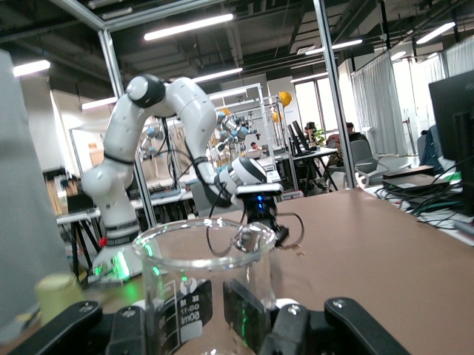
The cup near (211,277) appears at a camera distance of 9.3 cm.
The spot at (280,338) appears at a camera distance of 9.5 cm.
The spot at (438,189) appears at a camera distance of 112.1 cm.
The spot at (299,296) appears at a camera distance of 66.2 cm.
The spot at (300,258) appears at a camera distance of 85.3 cm.
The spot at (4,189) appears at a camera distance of 145.1 cm.
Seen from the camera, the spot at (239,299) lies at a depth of 9.6 cm.
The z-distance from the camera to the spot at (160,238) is 12.2 cm.
